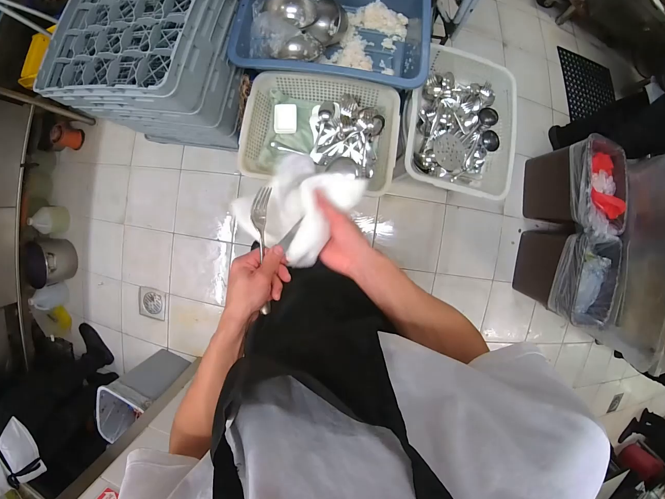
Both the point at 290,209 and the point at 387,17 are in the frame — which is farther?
the point at 387,17

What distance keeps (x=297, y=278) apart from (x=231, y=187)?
32.89 inches

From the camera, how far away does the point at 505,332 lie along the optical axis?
4.713 ft

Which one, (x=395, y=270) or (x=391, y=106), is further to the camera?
(x=391, y=106)

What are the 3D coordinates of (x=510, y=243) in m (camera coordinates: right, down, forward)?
(0.862, -0.018, 1.364)

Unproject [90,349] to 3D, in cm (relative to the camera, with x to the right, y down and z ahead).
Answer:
(-144.1, 64.7, 146.3)

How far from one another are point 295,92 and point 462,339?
2.510 ft

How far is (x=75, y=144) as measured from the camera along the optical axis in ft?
4.319

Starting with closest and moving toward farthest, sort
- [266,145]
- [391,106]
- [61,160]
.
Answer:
[391,106], [266,145], [61,160]

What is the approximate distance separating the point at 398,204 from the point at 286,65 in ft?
2.640

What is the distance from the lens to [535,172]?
1226 millimetres

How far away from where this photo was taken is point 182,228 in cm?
139.0

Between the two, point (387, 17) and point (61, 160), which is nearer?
point (387, 17)

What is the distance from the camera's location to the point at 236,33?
660 mm

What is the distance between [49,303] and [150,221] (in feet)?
2.742

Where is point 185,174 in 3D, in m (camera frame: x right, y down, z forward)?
(-0.683, -0.352, 1.355)

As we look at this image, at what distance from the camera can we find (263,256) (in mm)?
470

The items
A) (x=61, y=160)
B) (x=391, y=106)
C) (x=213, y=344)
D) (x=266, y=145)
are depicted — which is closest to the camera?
(x=213, y=344)

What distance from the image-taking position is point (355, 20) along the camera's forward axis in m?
0.822

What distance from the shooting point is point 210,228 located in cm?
137.4

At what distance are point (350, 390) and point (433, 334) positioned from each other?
0.662 feet

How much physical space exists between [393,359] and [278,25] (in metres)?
0.828

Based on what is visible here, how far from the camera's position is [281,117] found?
823mm
